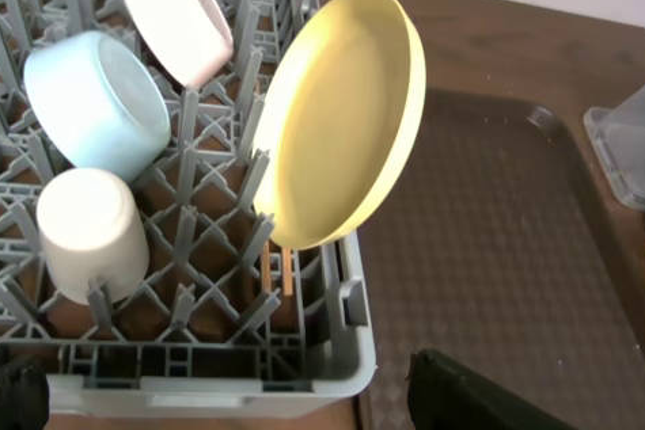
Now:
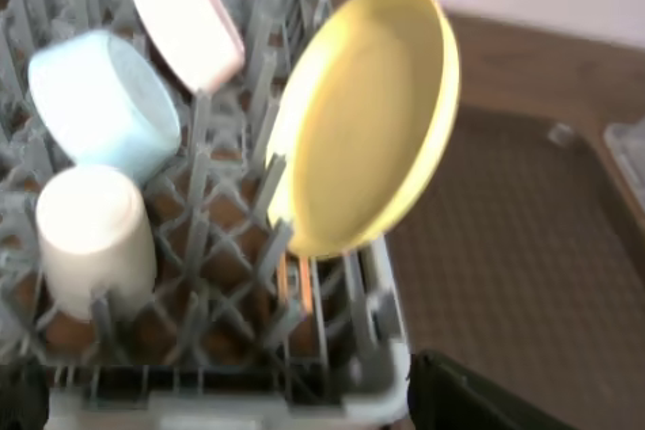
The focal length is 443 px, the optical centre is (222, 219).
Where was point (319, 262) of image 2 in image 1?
[300, 250]
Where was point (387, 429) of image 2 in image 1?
[356, 397]
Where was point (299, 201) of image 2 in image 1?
[283, 192]
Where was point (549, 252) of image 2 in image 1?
[519, 235]
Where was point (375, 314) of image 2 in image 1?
[346, 300]
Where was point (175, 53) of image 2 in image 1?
[164, 49]
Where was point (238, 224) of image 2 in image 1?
[225, 211]
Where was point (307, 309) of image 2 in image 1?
[288, 291]
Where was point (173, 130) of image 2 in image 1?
[162, 127]
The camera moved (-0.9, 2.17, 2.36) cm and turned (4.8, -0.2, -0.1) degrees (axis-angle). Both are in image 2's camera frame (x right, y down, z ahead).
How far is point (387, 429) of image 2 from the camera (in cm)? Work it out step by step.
Match in image 1: (356, 397)
Lens distortion: small
Without the rotation = (356, 397) rotated by (-4.8, 0.2, 0.1) degrees = (363, 442)
Disparity in x = 363 - 387 = -24 px
Pixels from centre = 363 - 222 = 141 px
Depth = (focal length × move right - pixels from centre × move ahead) / disparity = (443 × (-0.9) - 141 × 2.36) / (-24) = (-398.7 - 332.76) / (-24) = -731.46 / (-24) = 30.5 cm
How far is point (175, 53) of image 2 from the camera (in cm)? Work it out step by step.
Match in image 1: (164, 49)
Lens distortion: small
Without the rotation = (164, 49) rotated by (-4.8, 0.2, 0.1) degrees = (167, 90)
Disparity in y = 90 - 53 = 37 px
Pixels from centre = 90 - 219 = -129 px
Depth = (focal length × move down - pixels from centre × move ahead) / disparity = (443 × 2.17 - (-129) × 2.36) / 37 = (961.31 - (-304.44)) / 37 = 1265.75 / 37 = 34.2 cm
